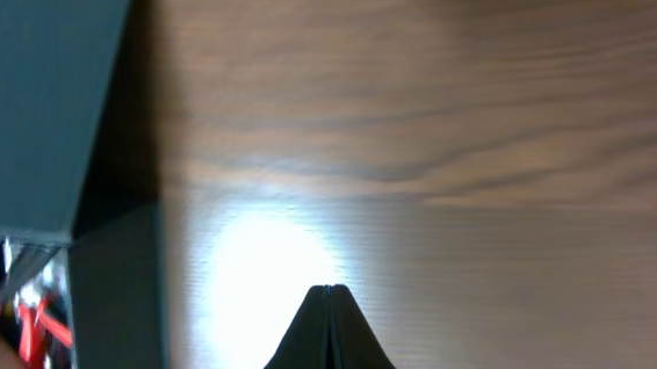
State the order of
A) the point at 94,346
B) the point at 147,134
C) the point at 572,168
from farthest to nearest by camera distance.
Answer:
the point at 147,134, the point at 572,168, the point at 94,346

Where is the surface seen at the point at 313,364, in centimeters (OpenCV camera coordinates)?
(-0.2, 3.0, 6.2)

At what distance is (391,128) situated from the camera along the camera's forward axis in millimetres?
227

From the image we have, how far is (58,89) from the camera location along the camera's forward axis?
18.9cm

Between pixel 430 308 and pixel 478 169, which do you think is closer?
pixel 478 169

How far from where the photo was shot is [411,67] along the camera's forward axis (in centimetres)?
21.7

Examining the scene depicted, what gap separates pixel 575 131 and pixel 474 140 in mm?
57

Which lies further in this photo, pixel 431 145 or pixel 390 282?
pixel 390 282

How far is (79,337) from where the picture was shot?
0.19m

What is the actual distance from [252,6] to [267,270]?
0.17 meters

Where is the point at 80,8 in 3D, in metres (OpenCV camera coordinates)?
(-0.137, -0.097, 0.203)

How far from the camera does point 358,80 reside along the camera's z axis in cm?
22.2

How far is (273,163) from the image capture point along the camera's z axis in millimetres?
240

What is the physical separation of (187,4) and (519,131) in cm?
21.1

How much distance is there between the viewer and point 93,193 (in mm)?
250

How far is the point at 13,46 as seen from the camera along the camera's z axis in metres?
0.20

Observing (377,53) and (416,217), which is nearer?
(377,53)

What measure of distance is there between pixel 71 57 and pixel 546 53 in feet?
0.84

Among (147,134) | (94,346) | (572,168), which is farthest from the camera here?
(147,134)

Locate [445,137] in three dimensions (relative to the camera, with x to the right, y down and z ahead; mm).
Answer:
(70, -28, 225)

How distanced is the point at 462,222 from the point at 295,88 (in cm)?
13.2

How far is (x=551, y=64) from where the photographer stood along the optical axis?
0.21 metres

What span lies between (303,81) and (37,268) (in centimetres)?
19.7
